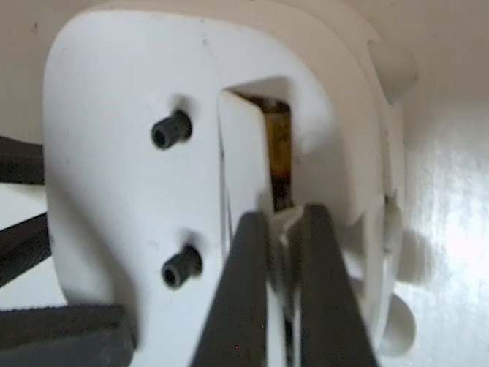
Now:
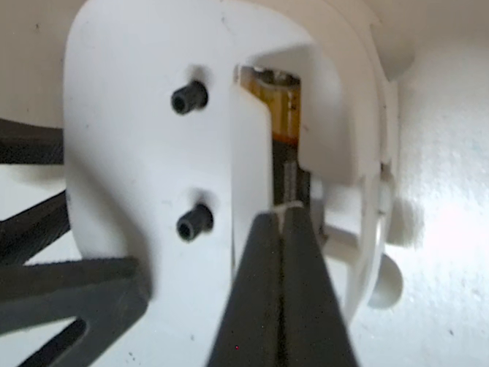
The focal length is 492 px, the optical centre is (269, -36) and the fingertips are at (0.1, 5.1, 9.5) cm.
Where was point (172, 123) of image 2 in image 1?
[154, 159]
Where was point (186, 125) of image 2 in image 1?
[169, 160]
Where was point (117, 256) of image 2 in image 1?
[102, 303]
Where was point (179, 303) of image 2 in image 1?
[165, 357]
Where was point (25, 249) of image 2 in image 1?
[9, 269]
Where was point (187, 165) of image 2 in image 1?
[172, 204]
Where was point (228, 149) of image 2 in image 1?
[215, 185]
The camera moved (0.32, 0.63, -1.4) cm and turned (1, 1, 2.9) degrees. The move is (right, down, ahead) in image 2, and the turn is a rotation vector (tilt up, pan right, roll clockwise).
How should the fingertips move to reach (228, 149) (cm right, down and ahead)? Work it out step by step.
In image 1: (215, 185)
Lens distortion: small
Without the rotation = (215, 185) rotated by (-1, -1, -2.9) degrees = (217, 199)
Parallax in y = 199 - 149 = 50 px
Pixels from centre = 199 - (-36) = 235 px
Depth = (focal length * move down - pixels from centre * move ahead) / parallax = (492 * 0.63 - 235 * (-1.4)) / 50 = (309.96 - (-329)) / 50 = 638.96 / 50 = 12.8 cm
Right of the camera ~ -1.1 cm
Down from the camera ~ 4.5 cm
Offset = (right, down, depth) - fingertips = (-1.1, 4.5, 12.8) - (0.1, 5.1, 9.5) = (-1.2, -0.6, 3.3) cm
Is that point where the fingertips would close? no
